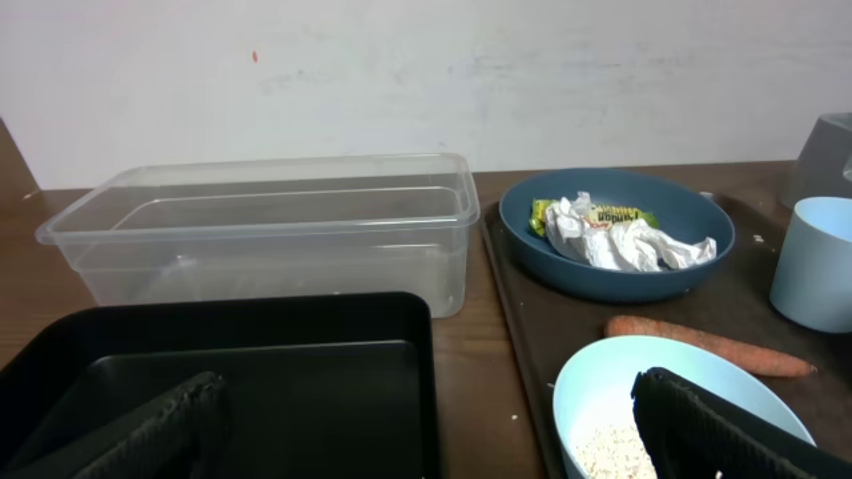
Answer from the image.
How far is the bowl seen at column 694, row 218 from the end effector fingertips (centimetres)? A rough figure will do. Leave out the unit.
41
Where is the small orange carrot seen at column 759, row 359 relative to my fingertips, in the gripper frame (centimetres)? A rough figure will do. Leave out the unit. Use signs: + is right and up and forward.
(+22, -12, +15)
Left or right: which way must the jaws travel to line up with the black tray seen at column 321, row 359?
left
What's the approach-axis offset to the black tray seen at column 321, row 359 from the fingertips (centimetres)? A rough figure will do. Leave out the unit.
18
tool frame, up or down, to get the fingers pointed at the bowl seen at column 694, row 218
down
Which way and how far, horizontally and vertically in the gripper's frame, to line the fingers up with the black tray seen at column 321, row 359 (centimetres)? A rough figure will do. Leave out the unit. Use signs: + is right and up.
(-8, -15)
